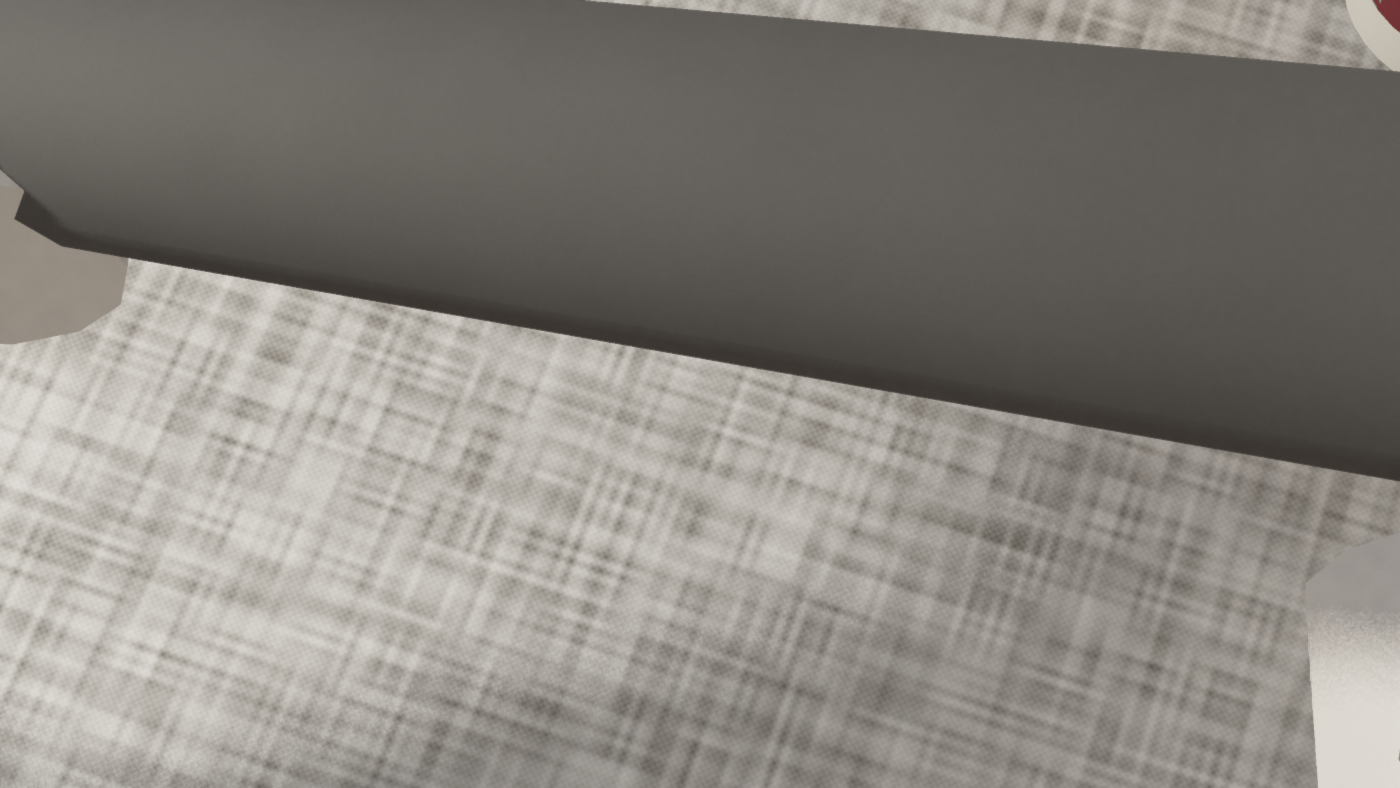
distance from camera to the surface at (887, 230):
0.382 meters
distance from camera to the surface at (1161, 205):
0.359 meters
distance from camera to the surface at (1395, 60):
0.733 meters
distance from camera to the surface at (512, 154):
0.421 meters
distance from camera to the surface at (438, 674):
0.662 meters
distance from camera to the surface at (50, 347):
0.695 meters
the surface at (66, 311) camera depth:
0.532 meters
Euclidean distance the surface at (438, 674) to the surface at (887, 230):
0.304 meters
